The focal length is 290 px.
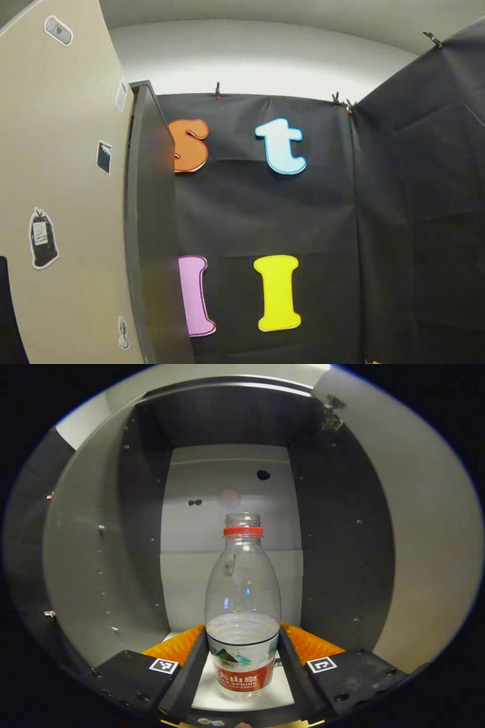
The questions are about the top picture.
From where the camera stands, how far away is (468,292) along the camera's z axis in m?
0.484

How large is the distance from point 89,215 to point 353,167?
102.3 cm

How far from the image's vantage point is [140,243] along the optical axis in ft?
1.296

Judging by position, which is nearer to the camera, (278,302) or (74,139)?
(74,139)

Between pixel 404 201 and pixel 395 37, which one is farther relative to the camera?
pixel 395 37

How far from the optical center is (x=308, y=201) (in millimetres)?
1042

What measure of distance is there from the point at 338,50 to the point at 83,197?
1.591 metres

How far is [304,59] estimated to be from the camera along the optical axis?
1.346 meters

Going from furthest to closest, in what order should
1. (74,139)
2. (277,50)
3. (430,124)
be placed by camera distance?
1. (277,50)
2. (430,124)
3. (74,139)

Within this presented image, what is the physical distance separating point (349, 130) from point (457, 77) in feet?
2.040

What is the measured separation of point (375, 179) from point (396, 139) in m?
0.190

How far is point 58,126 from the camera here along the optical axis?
9.34 inches

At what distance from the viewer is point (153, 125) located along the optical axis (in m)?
0.530

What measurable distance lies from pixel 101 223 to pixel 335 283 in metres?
0.892

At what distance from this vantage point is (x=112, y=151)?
0.377m

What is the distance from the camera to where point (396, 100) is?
0.838 m

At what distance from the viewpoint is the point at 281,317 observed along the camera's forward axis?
2.938 feet

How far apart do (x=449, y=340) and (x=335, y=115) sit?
1.077 m

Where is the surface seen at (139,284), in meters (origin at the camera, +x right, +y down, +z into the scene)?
(-0.154, 0.157, 0.367)

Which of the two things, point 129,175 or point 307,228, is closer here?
point 129,175

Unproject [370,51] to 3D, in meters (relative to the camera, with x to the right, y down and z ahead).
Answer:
(0.719, -0.957, 1.468)

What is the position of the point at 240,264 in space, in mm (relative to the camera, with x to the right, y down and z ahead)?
(-13, 317, 941)

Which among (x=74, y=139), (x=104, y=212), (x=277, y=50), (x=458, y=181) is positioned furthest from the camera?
(x=277, y=50)
